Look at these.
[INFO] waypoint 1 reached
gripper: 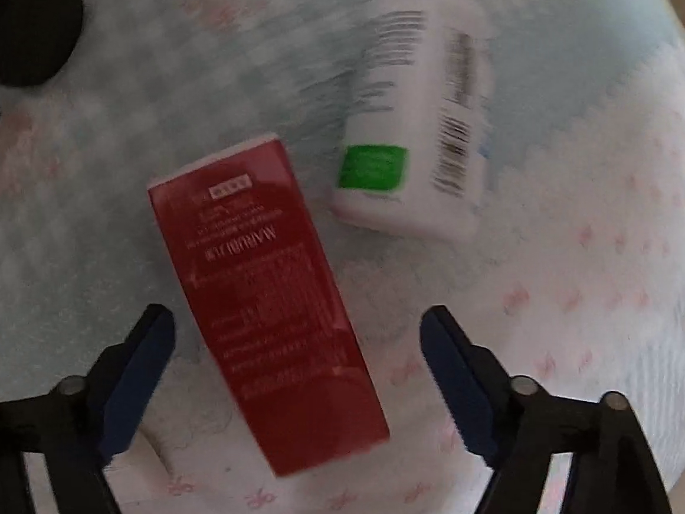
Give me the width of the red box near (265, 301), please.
Roughly 4.1 centimeters.
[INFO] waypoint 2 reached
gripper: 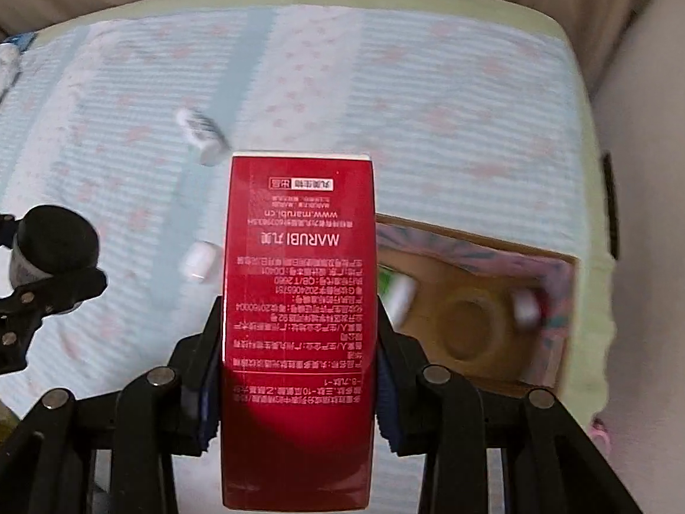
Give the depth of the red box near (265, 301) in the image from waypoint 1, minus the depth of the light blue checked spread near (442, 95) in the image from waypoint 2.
-40.6 centimeters.
